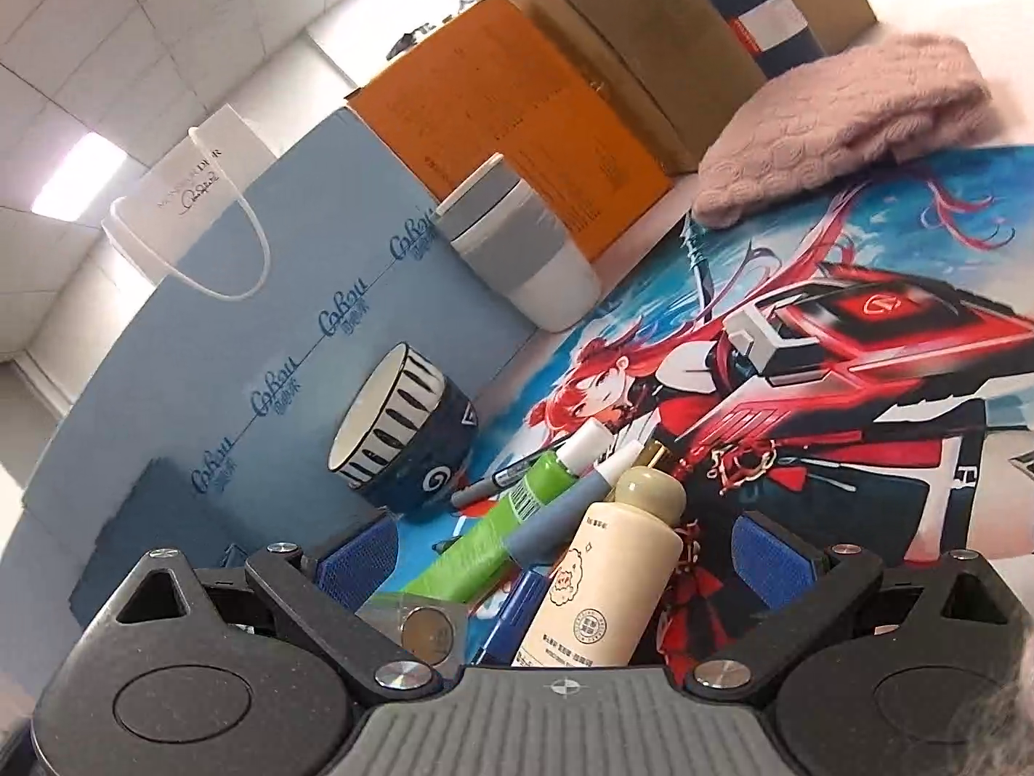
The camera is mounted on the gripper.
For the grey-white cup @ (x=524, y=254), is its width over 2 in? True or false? True.
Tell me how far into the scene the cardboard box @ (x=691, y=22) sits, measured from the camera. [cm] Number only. 44.0
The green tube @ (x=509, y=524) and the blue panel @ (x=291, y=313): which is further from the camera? blue panel
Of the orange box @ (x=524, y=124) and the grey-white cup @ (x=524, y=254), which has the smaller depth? grey-white cup
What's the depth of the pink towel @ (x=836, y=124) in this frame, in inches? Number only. 10.7
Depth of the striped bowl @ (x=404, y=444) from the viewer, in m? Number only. 0.344
